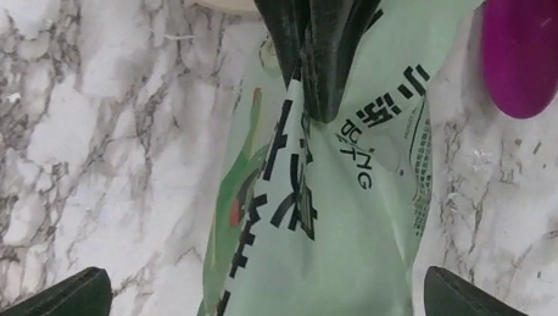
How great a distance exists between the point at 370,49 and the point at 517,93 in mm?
147

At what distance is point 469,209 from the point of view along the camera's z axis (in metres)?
0.340

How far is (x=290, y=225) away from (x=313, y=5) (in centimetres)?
6.2

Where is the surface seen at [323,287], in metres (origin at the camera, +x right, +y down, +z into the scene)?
(0.014, 0.040, 0.160)

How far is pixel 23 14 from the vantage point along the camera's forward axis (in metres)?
0.370

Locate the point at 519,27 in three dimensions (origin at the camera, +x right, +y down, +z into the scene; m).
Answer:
(0.149, -0.080, 0.330)

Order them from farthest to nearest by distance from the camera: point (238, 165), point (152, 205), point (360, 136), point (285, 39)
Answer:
1. point (152, 205)
2. point (238, 165)
3. point (360, 136)
4. point (285, 39)

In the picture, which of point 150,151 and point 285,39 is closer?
point 285,39

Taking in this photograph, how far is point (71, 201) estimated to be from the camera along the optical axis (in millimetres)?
359

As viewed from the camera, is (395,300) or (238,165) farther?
(238,165)

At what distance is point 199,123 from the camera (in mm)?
356

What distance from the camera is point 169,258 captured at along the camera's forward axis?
351 mm

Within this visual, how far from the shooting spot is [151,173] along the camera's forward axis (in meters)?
0.356

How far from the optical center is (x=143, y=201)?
355 mm

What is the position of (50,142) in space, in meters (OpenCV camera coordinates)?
(-0.154, -0.010, 0.363)

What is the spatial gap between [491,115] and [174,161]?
0.210 metres

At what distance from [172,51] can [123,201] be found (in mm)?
105

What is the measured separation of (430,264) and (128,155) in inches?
8.39

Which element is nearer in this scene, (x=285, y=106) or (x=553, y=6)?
(x=285, y=106)

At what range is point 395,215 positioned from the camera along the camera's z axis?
0.202 metres

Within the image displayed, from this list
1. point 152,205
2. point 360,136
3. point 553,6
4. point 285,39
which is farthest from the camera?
point 152,205

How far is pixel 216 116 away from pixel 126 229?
97 mm

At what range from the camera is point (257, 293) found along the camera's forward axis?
6.09 inches
